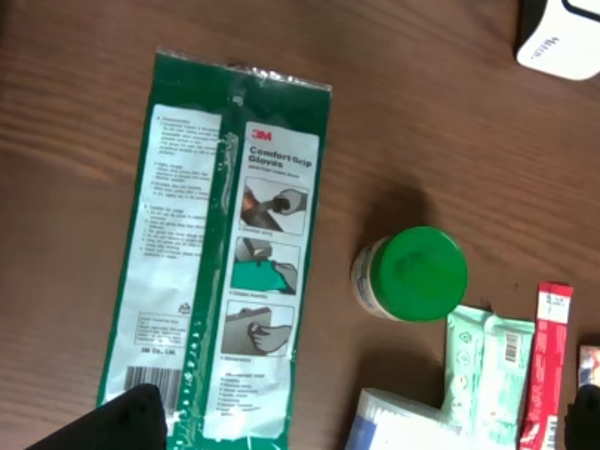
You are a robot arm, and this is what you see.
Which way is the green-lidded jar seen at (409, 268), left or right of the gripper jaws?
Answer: Right.
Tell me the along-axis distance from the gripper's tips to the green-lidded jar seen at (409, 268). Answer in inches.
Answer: 8.6 in.
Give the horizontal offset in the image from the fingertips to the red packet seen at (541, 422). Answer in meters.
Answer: Right 0.155 m.
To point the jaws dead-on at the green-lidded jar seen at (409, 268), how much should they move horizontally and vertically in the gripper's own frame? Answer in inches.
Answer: Right 1.2 in; down 3.6 in.
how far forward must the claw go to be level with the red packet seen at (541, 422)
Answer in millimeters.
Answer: 236 mm.
